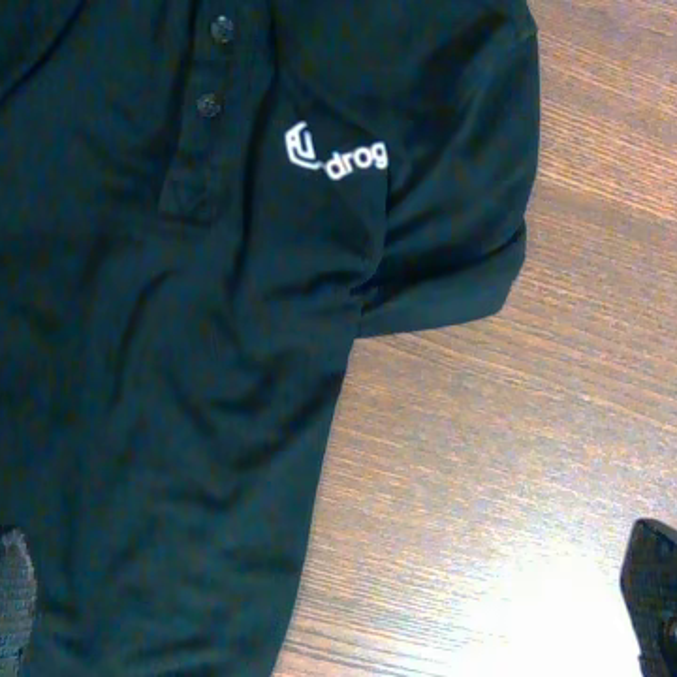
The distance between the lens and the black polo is 27.7 cm.
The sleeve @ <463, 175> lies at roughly 28.6 cm from the camera.
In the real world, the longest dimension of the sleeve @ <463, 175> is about 13.8 cm.
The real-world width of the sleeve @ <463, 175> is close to 6.7 cm.
